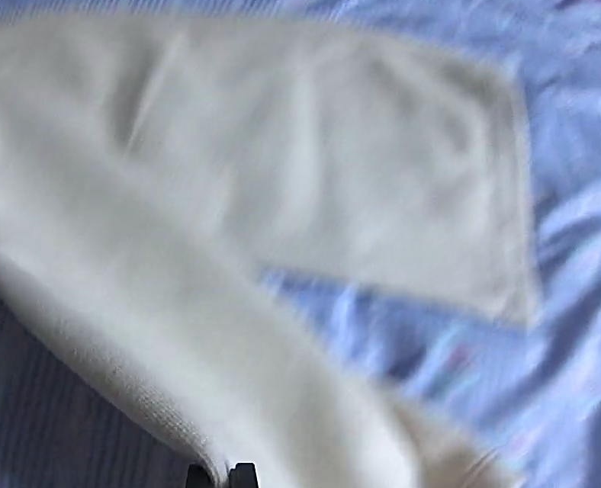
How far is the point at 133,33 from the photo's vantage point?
35.3 centimetres

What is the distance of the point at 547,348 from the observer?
0.263m

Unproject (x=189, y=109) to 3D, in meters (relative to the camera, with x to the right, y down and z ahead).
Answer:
(-0.075, -0.098, 0.319)

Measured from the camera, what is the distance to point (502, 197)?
311 mm

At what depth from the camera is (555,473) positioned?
0.230 m

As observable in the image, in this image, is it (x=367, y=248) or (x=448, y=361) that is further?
(x=367, y=248)

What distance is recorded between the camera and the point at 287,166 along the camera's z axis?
30.4 cm

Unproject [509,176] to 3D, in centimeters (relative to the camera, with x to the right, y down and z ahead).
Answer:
(15.4, -5.6, 32.1)

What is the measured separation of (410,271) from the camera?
0.278 m

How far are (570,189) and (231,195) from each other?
0.257m

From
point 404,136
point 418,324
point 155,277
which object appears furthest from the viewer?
point 404,136

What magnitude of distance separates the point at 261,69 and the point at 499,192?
193mm

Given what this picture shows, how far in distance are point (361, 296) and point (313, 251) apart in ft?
0.126

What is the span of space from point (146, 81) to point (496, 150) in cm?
26.3

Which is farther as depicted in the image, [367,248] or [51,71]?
[51,71]

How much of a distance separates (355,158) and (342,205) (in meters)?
0.040

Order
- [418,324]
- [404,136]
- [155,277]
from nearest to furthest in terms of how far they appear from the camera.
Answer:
1. [155,277]
2. [418,324]
3. [404,136]

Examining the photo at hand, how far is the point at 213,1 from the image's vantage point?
385 millimetres

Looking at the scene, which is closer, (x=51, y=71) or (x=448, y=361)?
(x=448, y=361)

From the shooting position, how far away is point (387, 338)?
25.7cm

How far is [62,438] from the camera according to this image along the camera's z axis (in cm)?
21.2

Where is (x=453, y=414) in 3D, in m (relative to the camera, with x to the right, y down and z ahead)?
(0.088, 0.089, 0.238)

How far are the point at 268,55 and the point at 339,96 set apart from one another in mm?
66
